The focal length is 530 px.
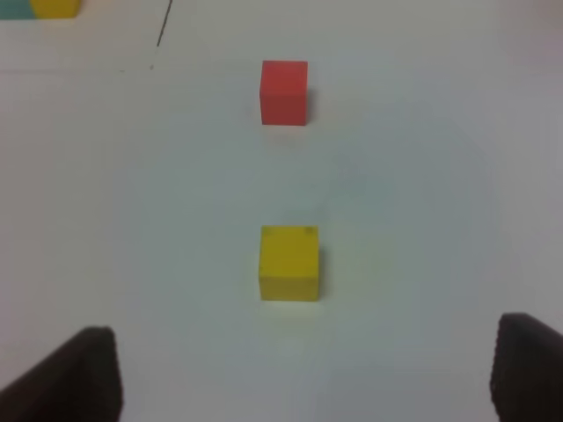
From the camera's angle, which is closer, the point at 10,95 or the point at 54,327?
the point at 54,327

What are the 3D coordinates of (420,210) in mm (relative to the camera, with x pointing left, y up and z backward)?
(-108, 1, -425)

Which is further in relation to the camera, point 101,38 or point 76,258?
point 101,38

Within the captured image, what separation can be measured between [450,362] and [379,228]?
0.112 m

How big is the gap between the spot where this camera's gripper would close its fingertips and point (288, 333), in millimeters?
251

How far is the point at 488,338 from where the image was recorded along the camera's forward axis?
0.362 meters

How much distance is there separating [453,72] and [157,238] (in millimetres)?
323

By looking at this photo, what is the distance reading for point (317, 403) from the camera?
1.108 ft

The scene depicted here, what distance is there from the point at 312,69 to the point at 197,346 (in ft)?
0.976

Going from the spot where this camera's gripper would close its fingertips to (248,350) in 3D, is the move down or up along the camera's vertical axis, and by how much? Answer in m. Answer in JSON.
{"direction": "down", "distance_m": 0.063}

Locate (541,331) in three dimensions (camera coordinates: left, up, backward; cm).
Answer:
(-5.0, -2.3, -10.5)

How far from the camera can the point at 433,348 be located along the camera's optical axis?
0.358 metres

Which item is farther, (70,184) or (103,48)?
(103,48)

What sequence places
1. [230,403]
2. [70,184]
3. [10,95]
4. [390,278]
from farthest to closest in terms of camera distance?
[10,95]
[70,184]
[390,278]
[230,403]

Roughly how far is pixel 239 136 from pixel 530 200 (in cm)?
24.6

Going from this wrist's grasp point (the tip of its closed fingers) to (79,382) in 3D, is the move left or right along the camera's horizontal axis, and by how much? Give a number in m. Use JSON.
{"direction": "left", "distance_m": 0.040}

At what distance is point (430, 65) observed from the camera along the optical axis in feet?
1.734

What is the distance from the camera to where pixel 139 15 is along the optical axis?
0.580m

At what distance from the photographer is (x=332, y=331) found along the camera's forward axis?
36.6 centimetres

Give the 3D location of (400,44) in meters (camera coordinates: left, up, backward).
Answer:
(-0.119, 0.170, -0.548)

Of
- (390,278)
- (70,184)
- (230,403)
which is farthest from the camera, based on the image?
(70,184)

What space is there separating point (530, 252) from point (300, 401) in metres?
0.204

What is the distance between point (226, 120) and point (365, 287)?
0.203 m

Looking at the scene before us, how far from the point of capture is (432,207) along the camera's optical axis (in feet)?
1.400

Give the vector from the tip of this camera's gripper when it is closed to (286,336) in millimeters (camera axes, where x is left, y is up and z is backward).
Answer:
(1, -55, -244)

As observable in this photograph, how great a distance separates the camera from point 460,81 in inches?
20.24

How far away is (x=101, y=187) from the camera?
441mm
